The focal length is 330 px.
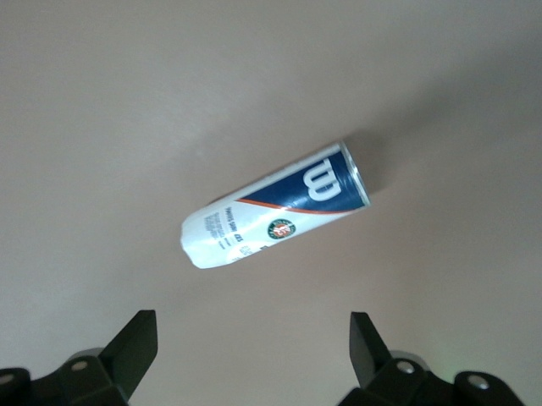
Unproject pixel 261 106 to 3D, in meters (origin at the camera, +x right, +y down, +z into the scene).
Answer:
(-0.014, -0.113, 0.368)

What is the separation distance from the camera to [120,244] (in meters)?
0.460

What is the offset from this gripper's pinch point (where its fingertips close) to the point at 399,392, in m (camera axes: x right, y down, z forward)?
(0.045, -0.010, -0.074)

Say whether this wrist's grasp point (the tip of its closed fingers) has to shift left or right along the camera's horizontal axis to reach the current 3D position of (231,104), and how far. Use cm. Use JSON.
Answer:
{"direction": "left", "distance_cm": 3.7}

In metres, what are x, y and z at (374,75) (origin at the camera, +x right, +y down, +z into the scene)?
(0.106, -0.137, 0.341)

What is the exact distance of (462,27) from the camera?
0.316 metres

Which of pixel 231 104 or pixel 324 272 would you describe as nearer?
pixel 231 104

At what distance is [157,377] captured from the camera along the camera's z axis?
1.818 ft

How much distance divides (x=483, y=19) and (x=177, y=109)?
1.073 ft

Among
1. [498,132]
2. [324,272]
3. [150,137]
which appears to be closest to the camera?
[498,132]

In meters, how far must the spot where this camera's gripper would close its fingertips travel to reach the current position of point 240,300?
0.319

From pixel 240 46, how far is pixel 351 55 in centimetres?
11.7

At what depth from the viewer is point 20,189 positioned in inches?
17.54

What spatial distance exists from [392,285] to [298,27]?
13.04 inches

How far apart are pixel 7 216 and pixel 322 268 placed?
452 mm

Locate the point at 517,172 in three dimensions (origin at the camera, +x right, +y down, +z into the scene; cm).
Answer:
(26.9, -3.8, 35.9)

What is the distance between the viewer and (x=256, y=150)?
1.273ft

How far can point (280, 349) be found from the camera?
49.7 centimetres

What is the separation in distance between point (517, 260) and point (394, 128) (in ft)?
0.745

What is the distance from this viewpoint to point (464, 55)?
32.4 centimetres

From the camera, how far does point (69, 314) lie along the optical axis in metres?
0.523

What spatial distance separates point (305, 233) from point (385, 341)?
8.04 inches

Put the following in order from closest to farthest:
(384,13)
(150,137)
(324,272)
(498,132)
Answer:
(384,13)
(498,132)
(150,137)
(324,272)

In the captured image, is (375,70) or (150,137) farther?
(150,137)

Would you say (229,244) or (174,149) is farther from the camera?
(174,149)

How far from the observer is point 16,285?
0.513 m

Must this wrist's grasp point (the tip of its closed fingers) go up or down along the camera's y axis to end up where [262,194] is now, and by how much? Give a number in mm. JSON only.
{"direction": "up", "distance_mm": 76}
